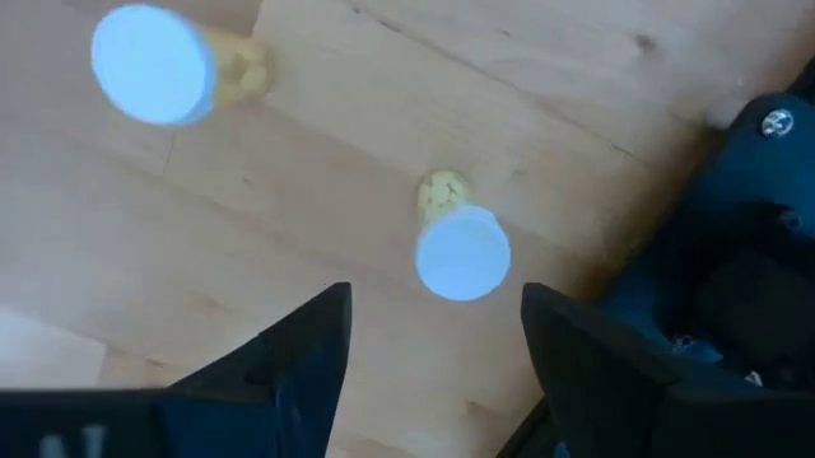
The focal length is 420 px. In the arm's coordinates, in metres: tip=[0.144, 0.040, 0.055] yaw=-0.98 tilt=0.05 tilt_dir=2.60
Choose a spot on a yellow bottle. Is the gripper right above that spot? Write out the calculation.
Yellow bottle: pixel (461, 252)
Spot straight below the gripper: (443, 284)
Error right in the image ≈ 0.004 m
Error up in the image ≈ 0.009 m
Image right, in the arm's axes = (cos(yaw), sin(yaw)) = (cos(-0.98), sin(-0.98)) = (0.557, -0.830)
Image up, in the arm's axes = (-sin(yaw), cos(yaw)) = (0.830, 0.557)
Move = error right × image right + error up × image up = 0.004 × (0.557, -0.830) + 0.009 × (0.830, 0.557) = (0.010, 0.002) m
New position = tip + move = (0.144, 0.040) + (0.010, 0.002) = (0.154, 0.042) m
Distance to move = √(0.010² + 0.002²) = 0.010 m
Lined up (within 0.02 m)? 0.010 < 0.02, so yes
